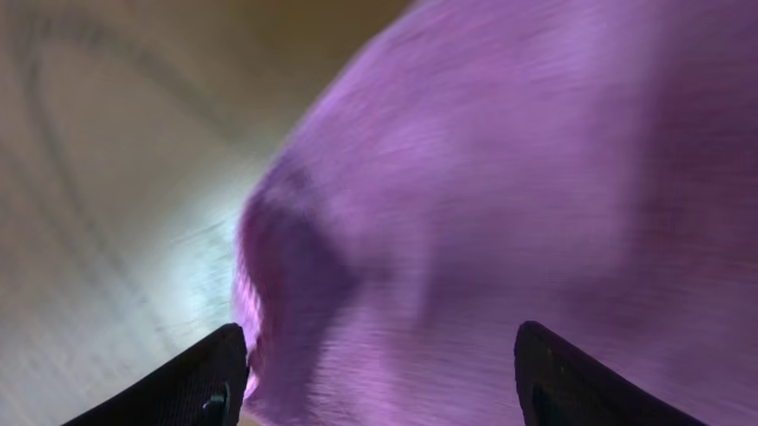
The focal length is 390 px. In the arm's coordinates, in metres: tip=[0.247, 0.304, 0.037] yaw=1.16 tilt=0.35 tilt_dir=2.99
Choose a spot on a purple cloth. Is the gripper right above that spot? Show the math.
Purple cloth: at (509, 184)
Going straight down, the gripper lands at: (387, 295)
Offset right in the image: about 0.041 m
Offset up in the image: about 0.042 m
Image right, in the arm's axes = (cos(yaw), sin(yaw)) = (cos(1.16), sin(1.16)) = (0.399, 0.917)
Image up, in the arm's axes = (-sin(yaw), cos(yaw)) = (-0.917, 0.399)
Move = offset right * image right + offset up * image up = 0.041 * (0.399, 0.917) + 0.042 * (-0.917, 0.399) = (-0.022, 0.054) m
Goal = tip + move = (0.247, 0.304) + (-0.022, 0.054) = (0.225, 0.358) m
Length of the move = sqrt((-0.022)^2 + 0.054^2) = 0.058 m
Lined up (within 0.02 m)? 0.058 >= 0.02, so no
